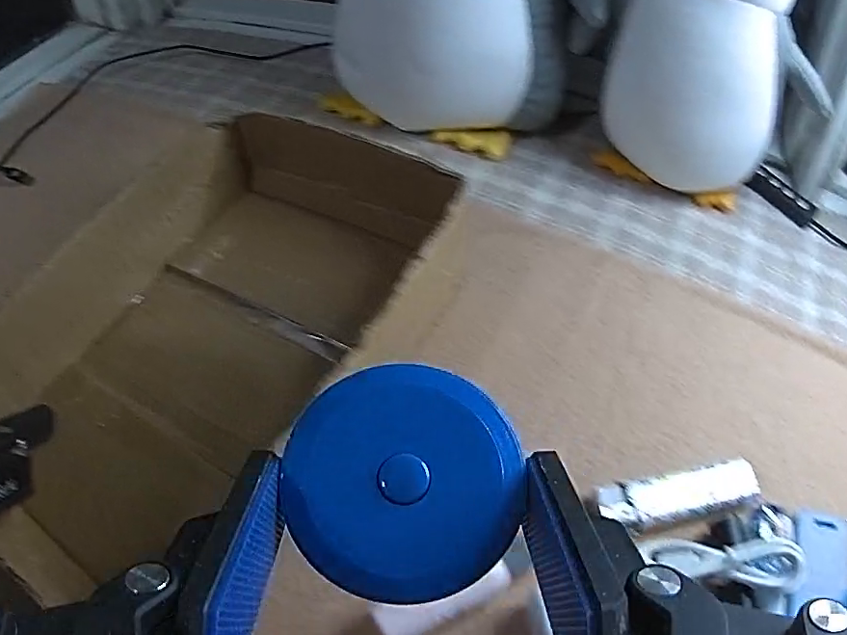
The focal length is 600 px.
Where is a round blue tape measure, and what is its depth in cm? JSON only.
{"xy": [400, 470], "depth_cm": 10.9}
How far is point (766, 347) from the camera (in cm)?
29.2
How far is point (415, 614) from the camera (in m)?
0.201
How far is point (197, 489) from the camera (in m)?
0.246
